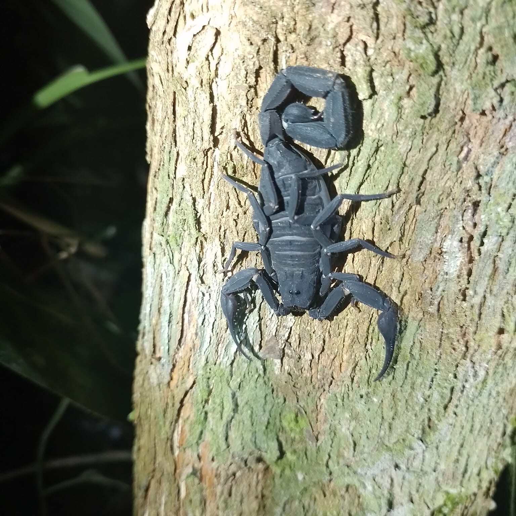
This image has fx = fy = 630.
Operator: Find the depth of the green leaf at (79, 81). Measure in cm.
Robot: 17.0 centimetres
